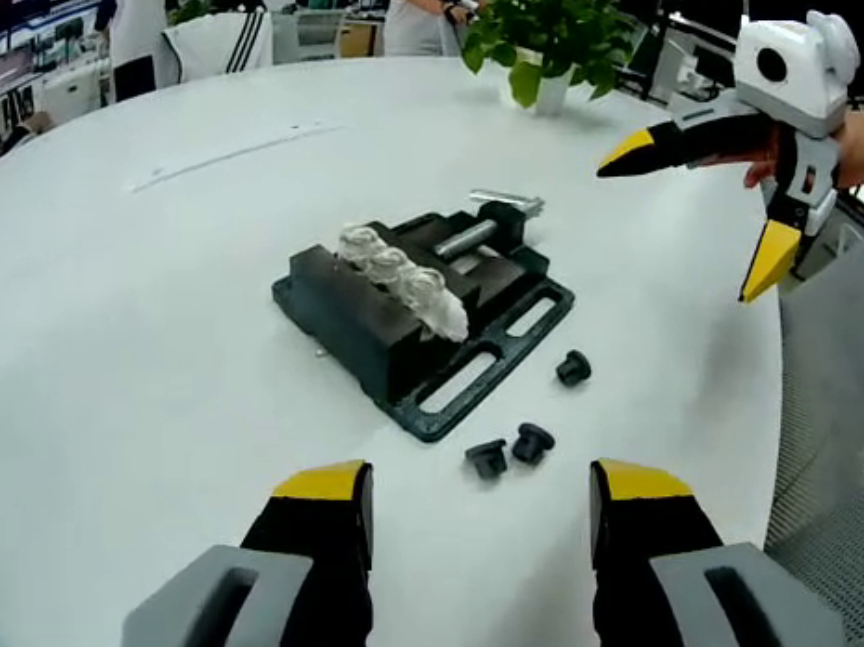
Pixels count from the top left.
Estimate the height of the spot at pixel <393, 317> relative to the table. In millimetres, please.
Around 45 mm.

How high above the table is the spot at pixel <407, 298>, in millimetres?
Around 47 mm.

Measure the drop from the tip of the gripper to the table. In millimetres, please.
Around 47 mm.

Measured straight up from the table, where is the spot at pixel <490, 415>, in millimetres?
Around 0 mm.

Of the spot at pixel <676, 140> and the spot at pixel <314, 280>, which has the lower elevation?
The spot at pixel <314, 280>.

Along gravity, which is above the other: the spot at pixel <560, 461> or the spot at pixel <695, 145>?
The spot at pixel <695, 145>.

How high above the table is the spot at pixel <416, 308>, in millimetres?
Around 45 mm.

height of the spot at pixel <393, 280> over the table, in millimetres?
Around 47 mm.

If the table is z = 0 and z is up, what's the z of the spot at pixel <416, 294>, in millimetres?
Around 49 mm.

